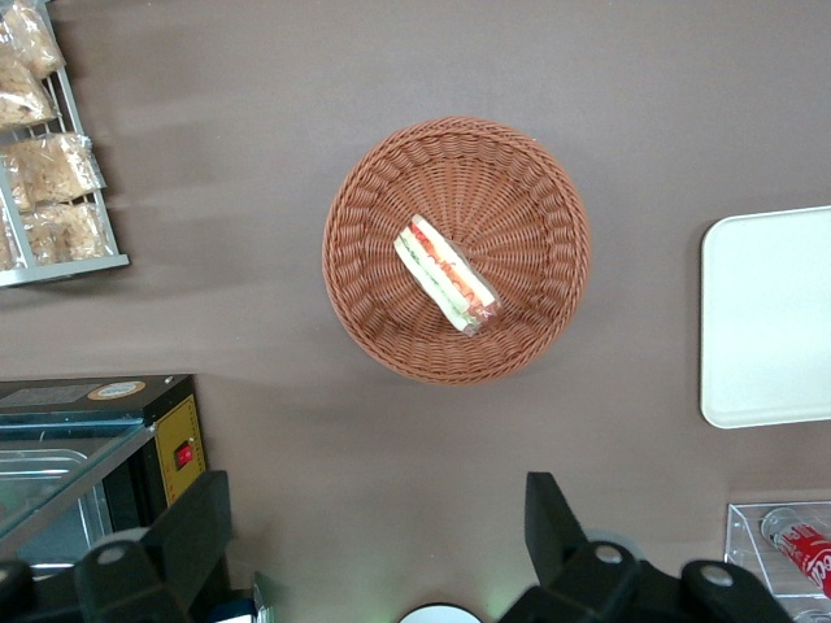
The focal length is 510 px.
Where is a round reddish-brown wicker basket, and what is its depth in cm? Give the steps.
Location: (474, 175)
Edge pixels: (323, 250), (588, 250)
Size in the image = 588 − 323 = 265 px
Actual size ≈ 28.8 cm
Depth = focal length × actual size / size in the image = 510 × 28.8 / 265 = 55.4 cm
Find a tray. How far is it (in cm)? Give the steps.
Location: (766, 262)
Edge pixels: (766, 214), (766, 423)
Size in the image = 423 − 214 = 209 px
Actual size ≈ 26.3 cm
Depth = focal length × actual size / size in the image = 510 × 26.3 / 209 = 64.2 cm
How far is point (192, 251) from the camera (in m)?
0.619
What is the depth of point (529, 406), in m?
0.646
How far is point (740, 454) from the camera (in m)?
0.650
